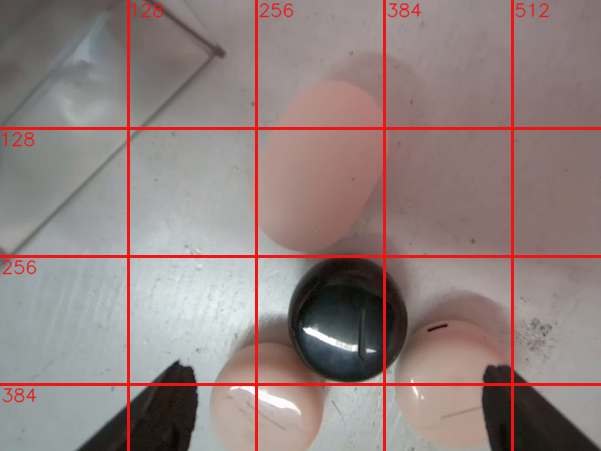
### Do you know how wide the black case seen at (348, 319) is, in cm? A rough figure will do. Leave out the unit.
5

